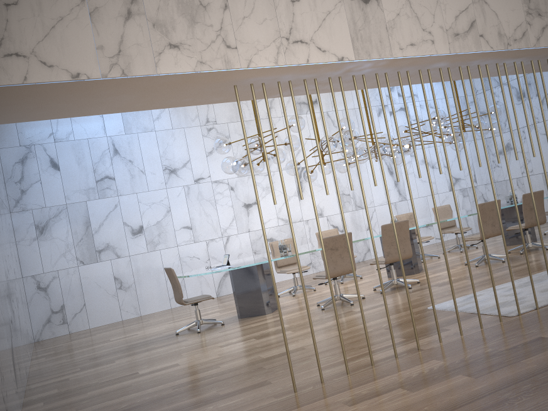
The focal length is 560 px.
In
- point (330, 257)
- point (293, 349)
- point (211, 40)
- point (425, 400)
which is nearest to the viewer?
point (425, 400)

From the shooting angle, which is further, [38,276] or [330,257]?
[38,276]

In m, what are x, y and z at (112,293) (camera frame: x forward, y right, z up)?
(11.31, -3.23, -1.76)

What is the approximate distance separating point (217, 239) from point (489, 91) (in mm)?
8497

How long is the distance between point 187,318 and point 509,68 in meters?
6.52

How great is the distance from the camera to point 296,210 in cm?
1299

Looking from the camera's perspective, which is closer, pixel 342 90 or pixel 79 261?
pixel 342 90

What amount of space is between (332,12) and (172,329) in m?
5.94

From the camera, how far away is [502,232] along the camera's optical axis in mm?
5272

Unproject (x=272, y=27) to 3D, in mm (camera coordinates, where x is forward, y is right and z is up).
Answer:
(4284, -11, 1364)

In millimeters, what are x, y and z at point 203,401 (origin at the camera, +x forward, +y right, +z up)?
(4593, -579, -1611)

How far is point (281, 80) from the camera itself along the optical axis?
4.72 metres

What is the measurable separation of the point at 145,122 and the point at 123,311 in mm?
3953

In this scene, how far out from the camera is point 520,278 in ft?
23.3

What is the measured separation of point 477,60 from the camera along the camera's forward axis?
540 centimetres

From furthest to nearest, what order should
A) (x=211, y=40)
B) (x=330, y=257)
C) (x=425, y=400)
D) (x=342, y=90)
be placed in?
1. (x=330, y=257)
2. (x=342, y=90)
3. (x=211, y=40)
4. (x=425, y=400)

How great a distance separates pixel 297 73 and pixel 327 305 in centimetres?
413

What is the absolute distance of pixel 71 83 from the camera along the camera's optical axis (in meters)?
3.76

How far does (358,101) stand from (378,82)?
29 cm

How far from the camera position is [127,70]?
3.84 metres

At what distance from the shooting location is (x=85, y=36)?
3.76 m

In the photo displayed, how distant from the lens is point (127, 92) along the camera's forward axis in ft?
13.9

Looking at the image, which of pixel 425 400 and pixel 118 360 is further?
pixel 118 360
